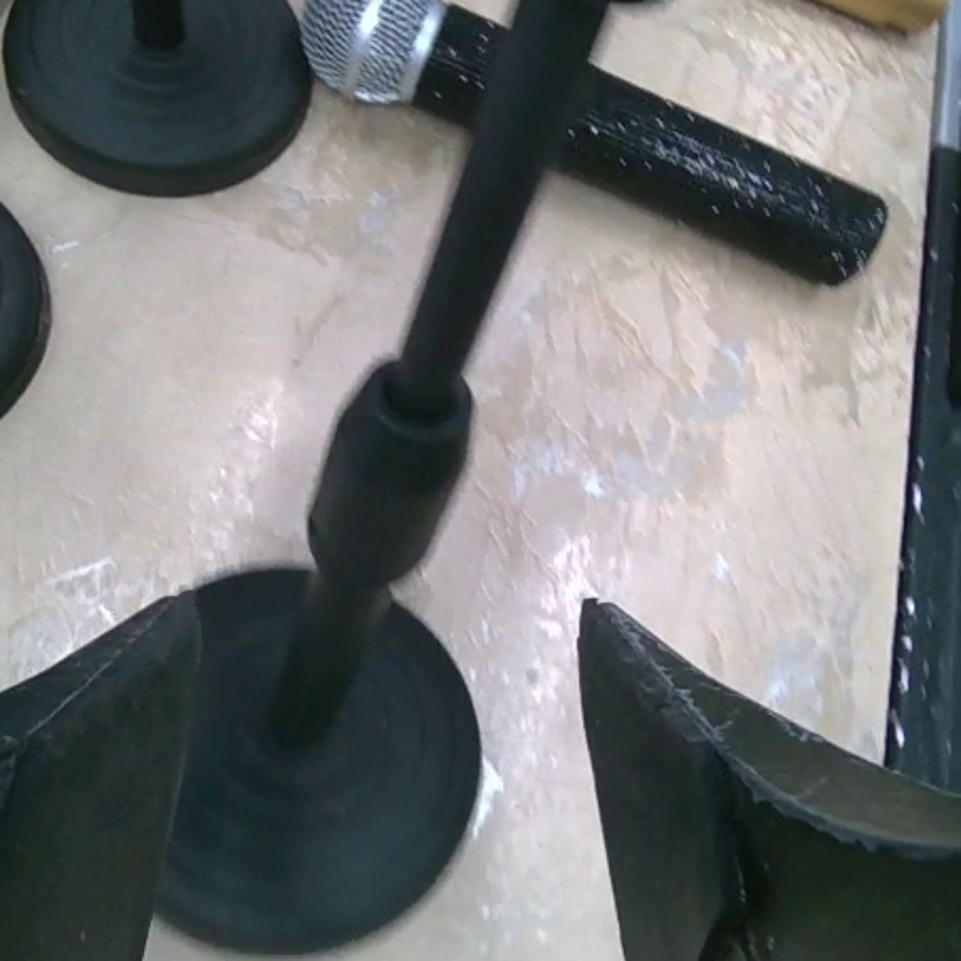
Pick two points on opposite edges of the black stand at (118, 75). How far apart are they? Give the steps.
Real size ≈ 10.5 cm
Edge pixels: (7, 75), (308, 75)
Size in the image = 308 - 7 = 301 px
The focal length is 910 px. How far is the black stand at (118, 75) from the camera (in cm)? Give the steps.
Distance = focal length * real size / size in the image = 910 * 10.5 / 301 = 31.7 cm
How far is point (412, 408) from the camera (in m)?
0.14
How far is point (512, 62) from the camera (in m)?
0.10
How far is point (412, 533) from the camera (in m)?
0.16
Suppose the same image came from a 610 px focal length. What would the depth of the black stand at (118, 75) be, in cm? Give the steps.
Distance = focal length * real size / size in the image = 610 * 10.5 / 301 = 21.3 cm
